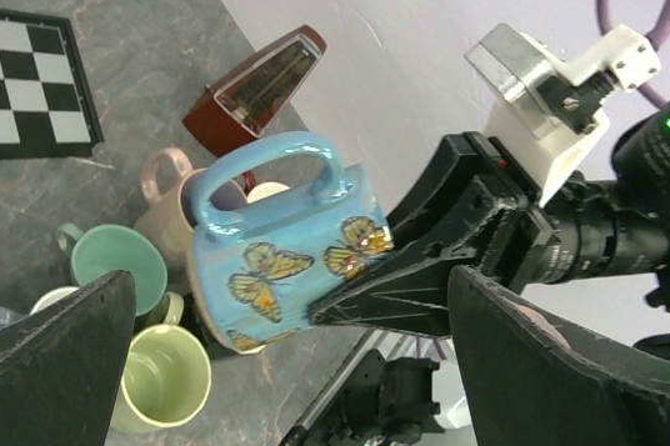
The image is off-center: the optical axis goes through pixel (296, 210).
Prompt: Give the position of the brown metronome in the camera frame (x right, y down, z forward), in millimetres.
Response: (-68, -136, 679)

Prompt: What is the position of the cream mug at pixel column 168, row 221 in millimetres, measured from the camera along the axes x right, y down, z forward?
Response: (-126, 11, 534)

